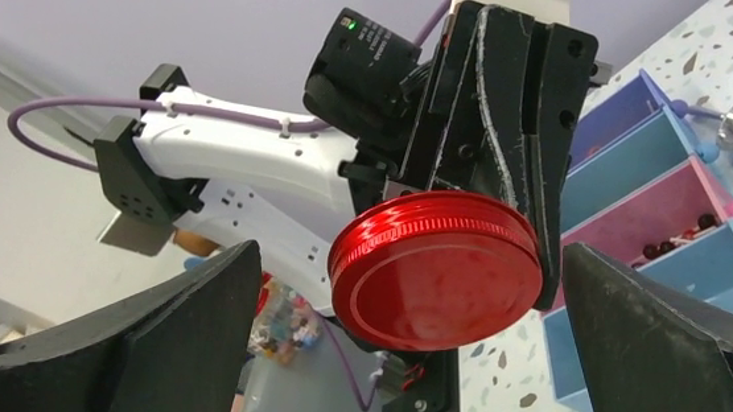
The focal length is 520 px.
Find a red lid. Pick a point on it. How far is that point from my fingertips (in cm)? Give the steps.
Where the fingertips would meet: pixel (409, 252), depth: about 14.9 cm
Red lid: pixel (435, 271), depth: about 13.8 cm
Ahead = object depth - fingertip depth = 13.8 - 14.9 = -1.1 cm
Right of the fingertips: about 0.7 cm
Down from the fingertips: about 0.4 cm
Total distance = sqrt(ahead^2 + right^2 + down^2) = sqrt((-1.1)^2 + 0.7^2 + 0.4^2) = 1.4 cm
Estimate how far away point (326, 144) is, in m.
0.381
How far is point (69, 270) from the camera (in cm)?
203.2
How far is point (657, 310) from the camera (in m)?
0.092
